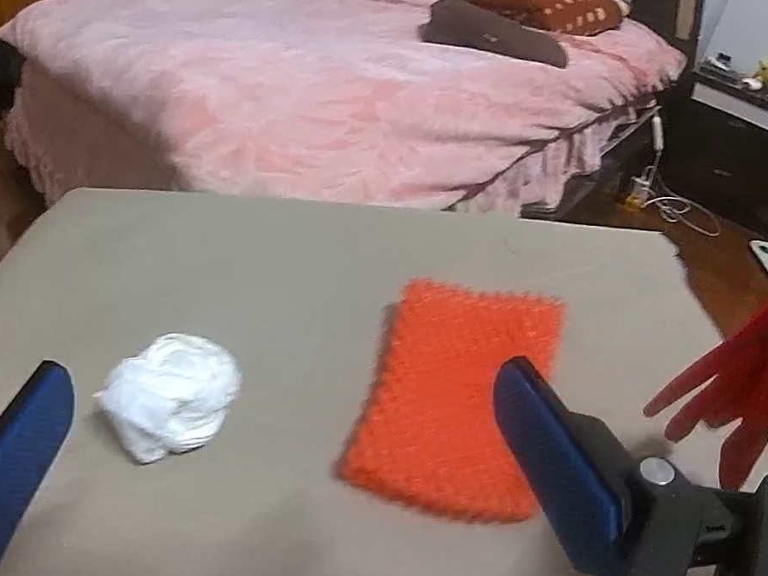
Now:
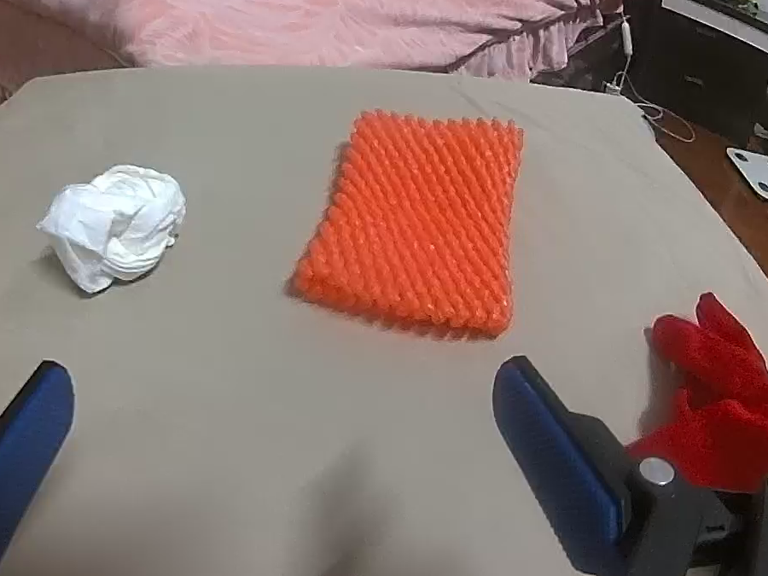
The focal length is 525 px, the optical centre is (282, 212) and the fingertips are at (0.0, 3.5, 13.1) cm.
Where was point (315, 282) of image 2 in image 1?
[360, 472]
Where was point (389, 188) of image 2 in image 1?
[435, 369]
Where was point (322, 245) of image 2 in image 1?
[369, 435]
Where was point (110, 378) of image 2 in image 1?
[166, 546]
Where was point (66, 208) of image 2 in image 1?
[126, 390]
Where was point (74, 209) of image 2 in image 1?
[135, 392]
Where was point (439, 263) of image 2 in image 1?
[477, 454]
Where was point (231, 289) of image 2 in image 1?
[281, 468]
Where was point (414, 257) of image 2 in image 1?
[454, 448]
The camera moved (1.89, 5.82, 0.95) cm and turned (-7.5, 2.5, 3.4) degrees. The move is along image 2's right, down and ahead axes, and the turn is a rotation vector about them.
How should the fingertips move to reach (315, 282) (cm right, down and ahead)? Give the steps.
In image 1: (360, 472)
Lens distortion: too large to triangulate
Estimated depth ≈ 22.6 cm
Right of the camera = (x - centre x) * depth / focal length = (315 - 282) * 22.6 / 525 = 1.4 cm
Down from the camera = (y - centre y) * depth / focal length = (282 - 212) * 22.6 / 525 = 3.0 cm
Offset = (right, down, depth) - fingertips = (1.4, 3.0, 22.6) - (0.0, 3.5, 13.1) = (1.4, -0.5, 9.5) cm
If I closed now, would that point be between the fingertips? no
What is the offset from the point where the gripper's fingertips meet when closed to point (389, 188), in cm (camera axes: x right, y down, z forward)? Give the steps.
In image 1: (435, 369)
Lens distortion: too large to triangulate
Estimated depth ≈ 27.4 cm
Right of the camera = (x - centre x) * depth / focal length = (389 - 282) * 27.4 / 525 = 5.6 cm
Down from the camera = (y - centre y) * depth / focal length = (188 - 212) * 27.4 / 525 = -1.3 cm
Offset = (right, down, depth) - fingertips = (5.6, -1.3, 27.4) - (0.0, 3.5, 13.1) = (5.6, -4.8, 14.3) cm
If I closed now, would that point be between the fingertips? no
